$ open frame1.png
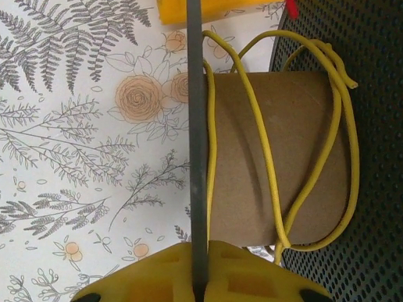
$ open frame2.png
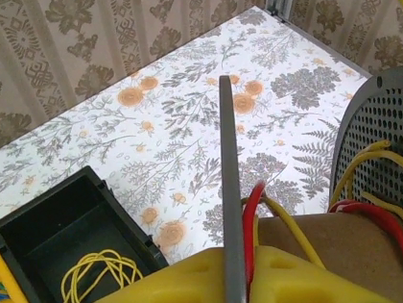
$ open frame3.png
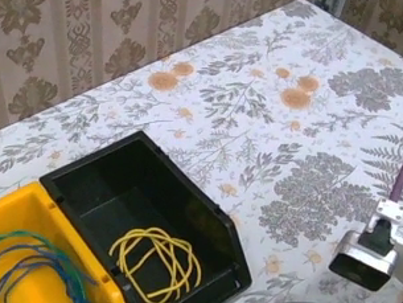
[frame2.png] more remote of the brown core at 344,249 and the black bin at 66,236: The black bin
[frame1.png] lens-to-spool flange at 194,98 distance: 65 mm
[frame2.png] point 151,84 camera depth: 629 mm
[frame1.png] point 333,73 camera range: 114 mm
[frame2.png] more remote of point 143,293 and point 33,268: Point 33,268
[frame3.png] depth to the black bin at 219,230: 475 mm
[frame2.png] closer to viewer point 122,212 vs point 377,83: Point 377,83
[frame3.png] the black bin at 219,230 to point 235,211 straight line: 102 mm
